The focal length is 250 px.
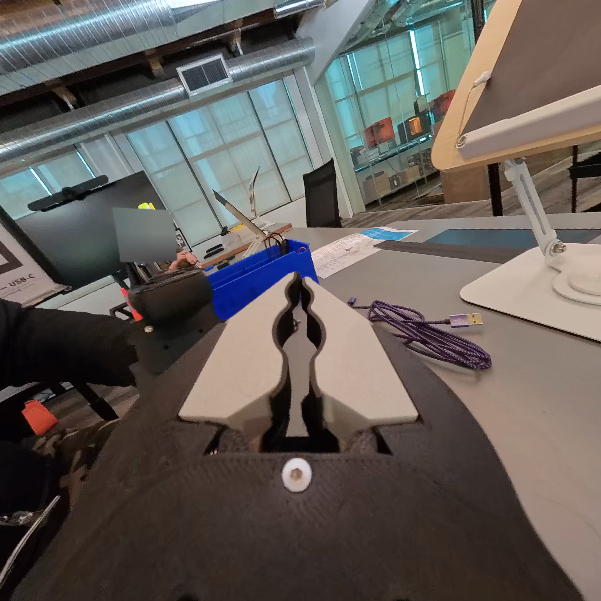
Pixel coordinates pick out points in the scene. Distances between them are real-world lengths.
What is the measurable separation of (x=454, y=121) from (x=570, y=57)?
0.371 ft

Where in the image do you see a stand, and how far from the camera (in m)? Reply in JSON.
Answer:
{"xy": [533, 292], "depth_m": 0.280}

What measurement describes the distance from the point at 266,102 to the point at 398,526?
5.89 metres

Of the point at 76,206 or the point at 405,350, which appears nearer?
the point at 405,350

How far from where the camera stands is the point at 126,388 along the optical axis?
223.8cm

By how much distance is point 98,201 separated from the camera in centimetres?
312.1

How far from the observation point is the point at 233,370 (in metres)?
0.08

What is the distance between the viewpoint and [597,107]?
0.550ft

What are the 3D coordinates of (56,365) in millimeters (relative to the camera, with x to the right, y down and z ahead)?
(-322, 86, 333)

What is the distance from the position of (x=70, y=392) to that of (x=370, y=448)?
12.603 feet

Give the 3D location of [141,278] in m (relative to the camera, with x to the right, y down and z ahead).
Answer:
(-1.073, -0.151, 1.699)

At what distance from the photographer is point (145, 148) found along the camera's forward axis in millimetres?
4242

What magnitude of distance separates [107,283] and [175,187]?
2019 millimetres

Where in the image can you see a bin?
[260,286]

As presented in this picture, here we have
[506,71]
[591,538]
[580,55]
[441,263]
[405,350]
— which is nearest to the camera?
[405,350]

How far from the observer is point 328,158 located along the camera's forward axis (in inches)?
193.93

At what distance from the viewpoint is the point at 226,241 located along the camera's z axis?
2117mm

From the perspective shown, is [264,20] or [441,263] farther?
[264,20]

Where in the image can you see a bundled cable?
(432, 335)

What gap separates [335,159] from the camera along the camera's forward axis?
486.8cm

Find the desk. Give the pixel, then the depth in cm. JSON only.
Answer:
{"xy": [536, 406], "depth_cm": 18.3}
